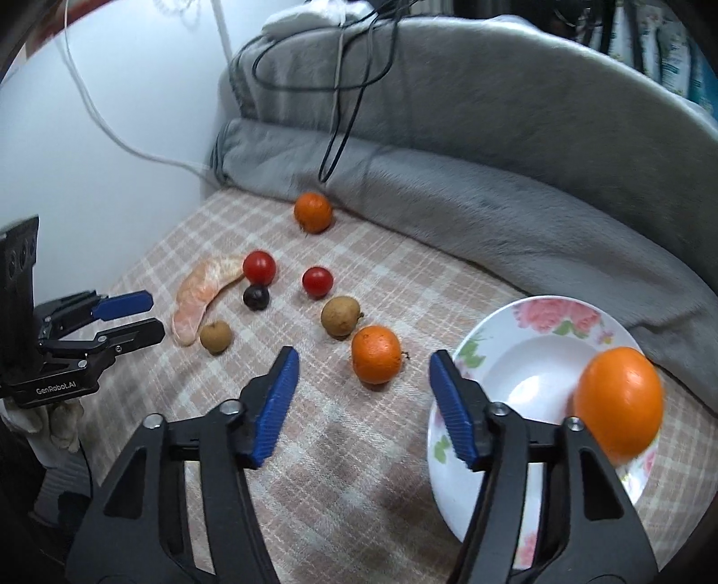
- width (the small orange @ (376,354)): 3.0 cm
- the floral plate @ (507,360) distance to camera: 15.7 cm
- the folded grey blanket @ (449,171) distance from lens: 21.1 cm
